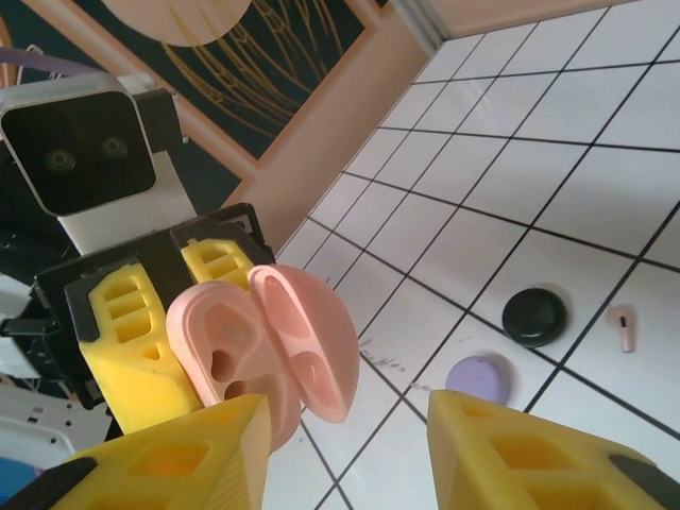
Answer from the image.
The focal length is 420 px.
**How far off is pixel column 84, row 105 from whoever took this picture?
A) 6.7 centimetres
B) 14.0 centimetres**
B

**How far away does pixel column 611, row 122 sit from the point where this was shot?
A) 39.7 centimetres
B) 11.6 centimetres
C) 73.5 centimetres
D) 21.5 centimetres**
A

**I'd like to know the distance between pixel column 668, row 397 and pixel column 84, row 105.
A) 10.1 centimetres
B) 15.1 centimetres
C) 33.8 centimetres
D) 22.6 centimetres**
C

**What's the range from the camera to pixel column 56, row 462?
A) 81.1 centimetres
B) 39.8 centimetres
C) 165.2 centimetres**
B

